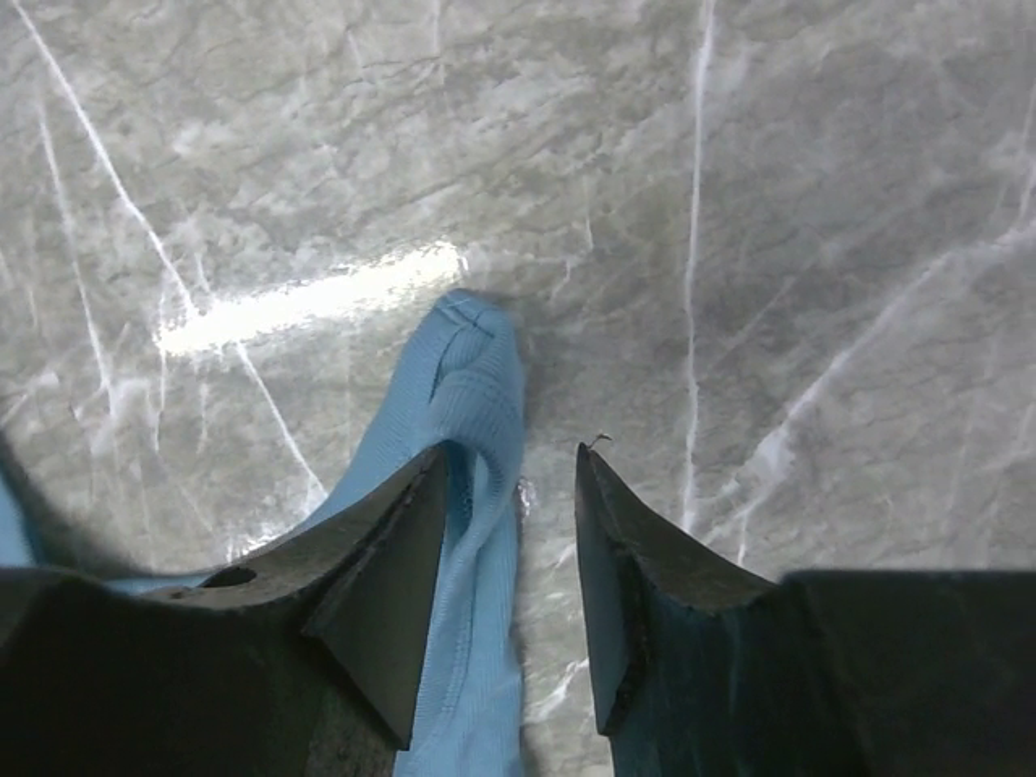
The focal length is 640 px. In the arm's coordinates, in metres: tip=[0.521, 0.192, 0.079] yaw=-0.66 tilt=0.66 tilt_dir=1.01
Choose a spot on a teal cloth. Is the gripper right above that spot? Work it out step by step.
Teal cloth: at (458, 384)
Spot straight below the gripper: (525, 416)
Error right in the picture ≈ -0.019 m
Error up in the picture ≈ 0.011 m
Picture right, in the arm's axes = (cos(yaw), sin(yaw)) = (cos(-0.66), sin(-0.66)) = (0.790, -0.613)
Picture up, in the arm's axes = (-sin(yaw), cos(yaw)) = (0.613, 0.790)
Move = error right · picture right + error up · picture up = -0.019 · (0.790, -0.613) + 0.011 · (0.613, 0.790) = (-0.008, 0.020) m
New position = tip + move = (0.521, 0.192) + (-0.008, 0.020) = (0.513, 0.212) m
Length of the move = √((-0.008)² + 0.020²) = 0.022 m
Lined up (within 0.02 m)? 0.022 ≥ 0.02, so no
